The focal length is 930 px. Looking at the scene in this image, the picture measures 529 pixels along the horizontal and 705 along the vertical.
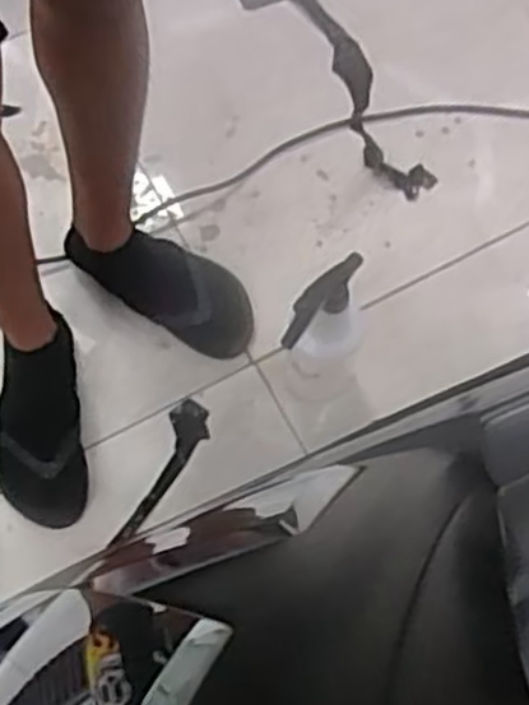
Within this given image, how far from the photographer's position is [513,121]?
4.299ft

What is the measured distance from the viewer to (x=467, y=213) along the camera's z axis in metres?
1.252

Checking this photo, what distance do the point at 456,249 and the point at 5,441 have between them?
2.051 feet

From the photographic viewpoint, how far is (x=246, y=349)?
1175 millimetres

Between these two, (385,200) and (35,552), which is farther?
(385,200)

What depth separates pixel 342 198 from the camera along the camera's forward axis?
4.140 feet

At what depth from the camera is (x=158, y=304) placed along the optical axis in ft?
3.880

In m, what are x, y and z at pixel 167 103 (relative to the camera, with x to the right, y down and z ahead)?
(-0.134, -0.339, 1.296)

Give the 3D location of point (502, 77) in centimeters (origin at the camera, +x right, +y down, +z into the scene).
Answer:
(33.0, -38.1, 133.6)

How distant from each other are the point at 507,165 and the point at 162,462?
0.615m

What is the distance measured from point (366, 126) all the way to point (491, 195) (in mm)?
193

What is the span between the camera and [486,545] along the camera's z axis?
19.1 centimetres

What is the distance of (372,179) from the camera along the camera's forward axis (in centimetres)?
126.8

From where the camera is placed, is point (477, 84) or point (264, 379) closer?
point (264, 379)

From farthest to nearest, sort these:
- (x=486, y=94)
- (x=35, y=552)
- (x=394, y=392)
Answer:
(x=486, y=94) > (x=394, y=392) > (x=35, y=552)

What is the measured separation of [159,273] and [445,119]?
1.482 feet

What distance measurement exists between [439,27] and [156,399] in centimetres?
68.2

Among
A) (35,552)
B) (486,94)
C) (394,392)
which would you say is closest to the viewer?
(35,552)

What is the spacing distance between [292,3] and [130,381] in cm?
60.9

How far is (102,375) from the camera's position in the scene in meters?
1.161

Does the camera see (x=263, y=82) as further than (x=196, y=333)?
Yes

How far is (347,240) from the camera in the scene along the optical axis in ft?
4.066

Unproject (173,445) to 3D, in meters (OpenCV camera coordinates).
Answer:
(-0.111, 0.114, 1.133)
